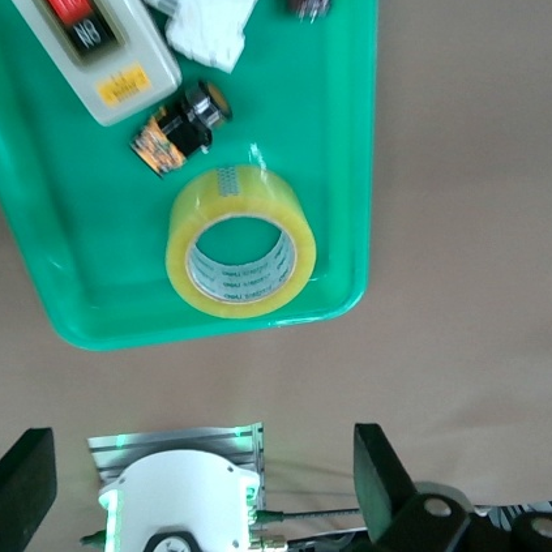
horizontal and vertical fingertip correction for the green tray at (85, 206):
Left 10.9 centimetres, up 7.1 centimetres.
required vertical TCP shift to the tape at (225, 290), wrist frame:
Up 0.5 centimetres.
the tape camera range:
40.2 centimetres.
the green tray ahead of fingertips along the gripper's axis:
23.3 centimetres.
